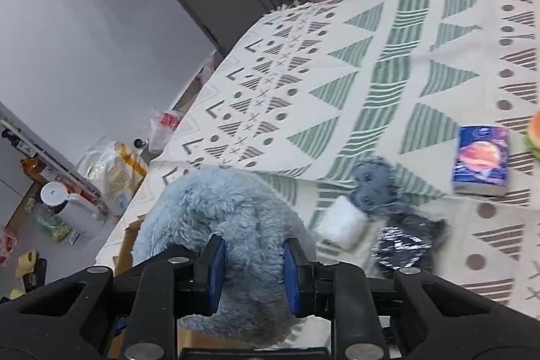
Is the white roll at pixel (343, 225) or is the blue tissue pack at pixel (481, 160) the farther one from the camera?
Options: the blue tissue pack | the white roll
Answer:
the white roll
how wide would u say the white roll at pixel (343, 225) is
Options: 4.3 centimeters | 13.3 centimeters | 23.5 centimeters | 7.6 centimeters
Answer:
4.3 centimeters
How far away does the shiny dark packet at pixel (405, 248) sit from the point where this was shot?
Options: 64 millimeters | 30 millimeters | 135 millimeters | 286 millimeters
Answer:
286 millimeters
